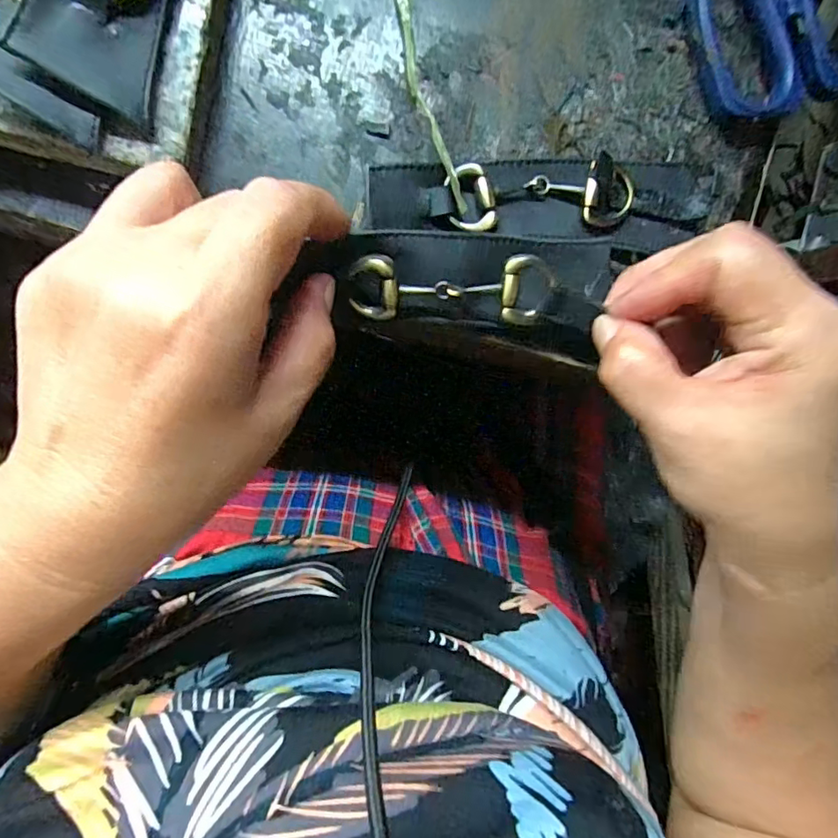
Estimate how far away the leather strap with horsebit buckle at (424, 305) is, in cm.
20.4
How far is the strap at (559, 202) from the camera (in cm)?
21.3
